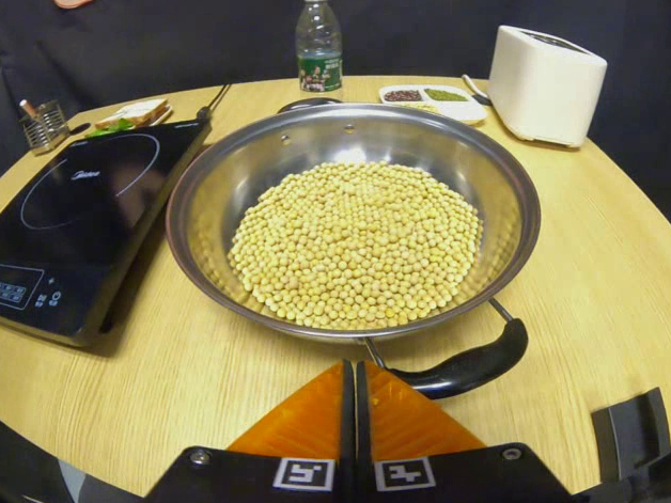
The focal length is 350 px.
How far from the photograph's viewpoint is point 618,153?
0.599 meters

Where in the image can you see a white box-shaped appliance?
[546, 87]

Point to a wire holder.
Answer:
[42, 126]

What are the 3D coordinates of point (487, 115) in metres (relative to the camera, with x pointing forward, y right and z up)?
(0.450, 0.235, 0.233)

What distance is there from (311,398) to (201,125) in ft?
1.169

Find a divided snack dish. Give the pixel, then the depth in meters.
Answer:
(430, 98), 0.472 meters

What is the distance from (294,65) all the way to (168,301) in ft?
2.124

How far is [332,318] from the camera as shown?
8.25 inches

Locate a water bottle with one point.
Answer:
[318,43]

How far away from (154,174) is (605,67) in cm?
53.4

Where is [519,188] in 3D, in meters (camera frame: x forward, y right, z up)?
(0.207, 0.126, 0.047)

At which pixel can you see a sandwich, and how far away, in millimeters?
(133, 113), 446 millimeters

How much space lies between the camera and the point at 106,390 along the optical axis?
0.574ft

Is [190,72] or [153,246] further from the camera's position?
[190,72]

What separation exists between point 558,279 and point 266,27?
28.47 inches

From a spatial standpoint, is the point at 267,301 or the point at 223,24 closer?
the point at 267,301

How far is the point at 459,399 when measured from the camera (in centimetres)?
17.1

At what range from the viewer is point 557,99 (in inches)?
12.48

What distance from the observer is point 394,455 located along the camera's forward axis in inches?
3.16

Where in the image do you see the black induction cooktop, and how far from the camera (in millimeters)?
(77, 217), 240 millimeters

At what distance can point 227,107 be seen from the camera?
52.7cm

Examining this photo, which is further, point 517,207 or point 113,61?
point 113,61

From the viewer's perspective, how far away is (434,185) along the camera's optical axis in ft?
0.912
